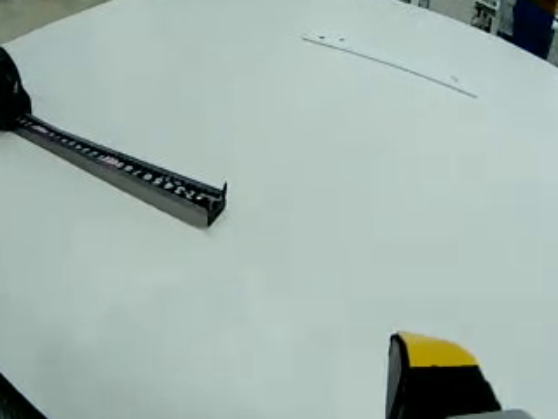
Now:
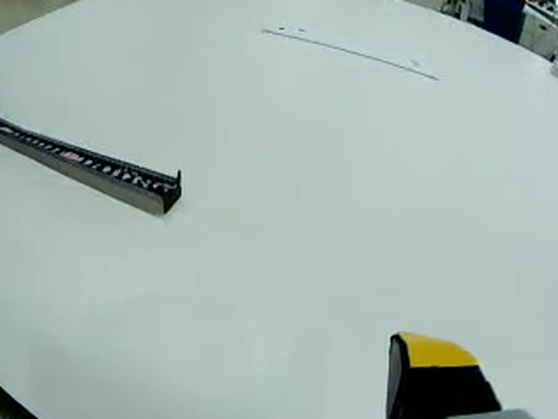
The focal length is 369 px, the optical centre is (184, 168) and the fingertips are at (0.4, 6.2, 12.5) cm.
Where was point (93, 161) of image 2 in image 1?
[133, 167]
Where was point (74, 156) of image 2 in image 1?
[113, 161]
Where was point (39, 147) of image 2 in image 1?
[75, 149]
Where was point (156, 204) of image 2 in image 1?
[199, 216]
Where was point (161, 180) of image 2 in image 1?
[205, 192]
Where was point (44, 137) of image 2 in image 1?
[81, 139]
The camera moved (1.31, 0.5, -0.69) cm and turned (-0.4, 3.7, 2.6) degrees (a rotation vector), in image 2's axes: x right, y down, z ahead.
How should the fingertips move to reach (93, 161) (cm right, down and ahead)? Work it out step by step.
Same point in image 1: (133, 167)
Lens distortion: too large to triangulate
Estimated depth ≈ 30.3 cm
Right of the camera ≈ -7.7 cm
Down from the camera ≈ -0.5 cm
Offset = (right, down, depth) − fingertips = (-7.7, -0.5, 30.3) − (0.4, 6.2, 12.5) = (-8.1, -6.7, 17.8) cm
If I closed now, would that point be between the fingertips? no
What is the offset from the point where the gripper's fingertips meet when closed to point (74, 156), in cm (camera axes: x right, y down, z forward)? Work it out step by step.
Same point in image 1: (113, 161)
Lens distortion: too large to triangulate
Estimated depth ≈ 30.6 cm
Right of the camera ≈ -9.5 cm
Down from the camera ≈ -1.0 cm
Offset = (right, down, depth) − fingertips = (-9.5, -1.0, 30.6) − (0.4, 6.2, 12.5) = (-9.9, -7.2, 18.1) cm
If I closed now, would that point be between the fingertips? no
